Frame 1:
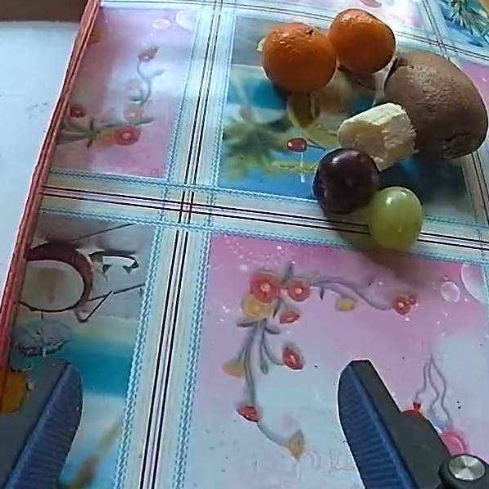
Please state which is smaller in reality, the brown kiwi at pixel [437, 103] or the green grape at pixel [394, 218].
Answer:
The green grape
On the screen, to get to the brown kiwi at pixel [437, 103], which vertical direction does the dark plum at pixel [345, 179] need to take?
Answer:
Up
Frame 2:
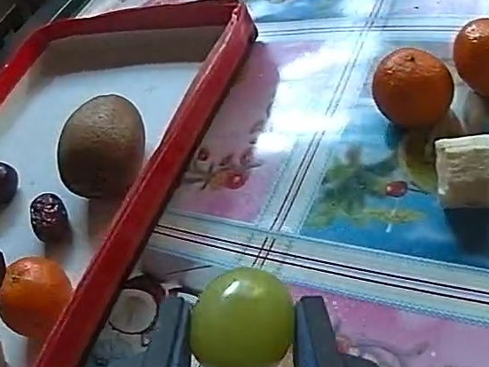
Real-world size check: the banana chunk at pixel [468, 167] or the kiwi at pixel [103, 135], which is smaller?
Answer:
The banana chunk
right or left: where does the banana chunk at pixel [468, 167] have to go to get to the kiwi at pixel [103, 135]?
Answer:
Left
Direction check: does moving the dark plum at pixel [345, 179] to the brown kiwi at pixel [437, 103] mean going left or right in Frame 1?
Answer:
Right
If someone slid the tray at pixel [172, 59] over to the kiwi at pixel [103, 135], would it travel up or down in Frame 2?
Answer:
Down
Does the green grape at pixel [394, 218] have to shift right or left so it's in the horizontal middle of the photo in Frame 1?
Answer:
Left
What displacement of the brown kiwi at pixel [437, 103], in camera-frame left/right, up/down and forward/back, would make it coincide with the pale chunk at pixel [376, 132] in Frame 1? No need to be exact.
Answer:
30 millimetres to the left / 14 millimetres down / 2 millimetres forward
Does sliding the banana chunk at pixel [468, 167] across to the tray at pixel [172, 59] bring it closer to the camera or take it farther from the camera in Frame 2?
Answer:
Farther
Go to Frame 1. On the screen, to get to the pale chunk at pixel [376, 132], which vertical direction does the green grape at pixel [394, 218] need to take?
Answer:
Up
